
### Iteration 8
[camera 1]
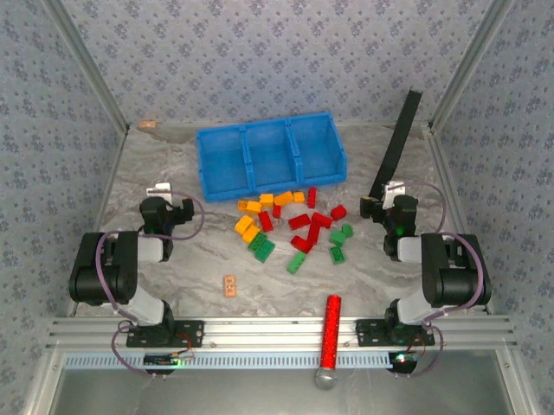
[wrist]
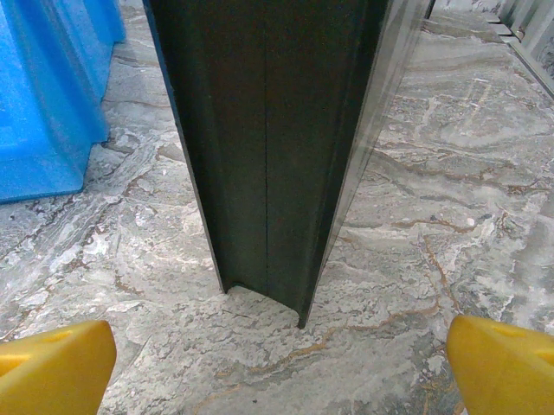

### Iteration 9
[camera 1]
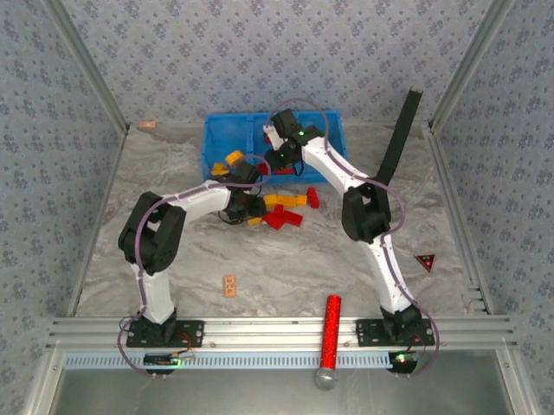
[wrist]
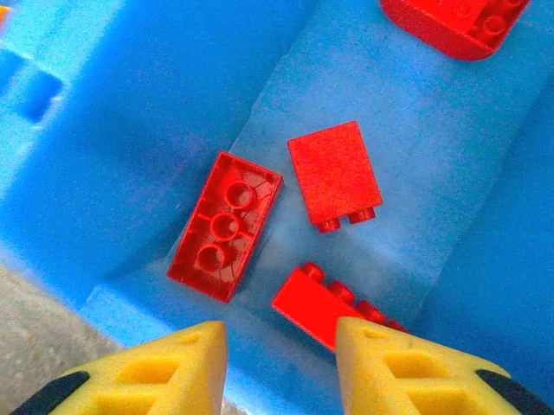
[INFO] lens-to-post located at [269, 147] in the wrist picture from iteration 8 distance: 8.1 cm.
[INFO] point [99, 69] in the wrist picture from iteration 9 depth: 7.8 cm.
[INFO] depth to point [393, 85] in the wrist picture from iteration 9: 17.7 cm.
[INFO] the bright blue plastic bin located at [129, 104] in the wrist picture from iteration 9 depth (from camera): 9.3 cm.
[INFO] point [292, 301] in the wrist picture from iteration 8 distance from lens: 15.1 cm.
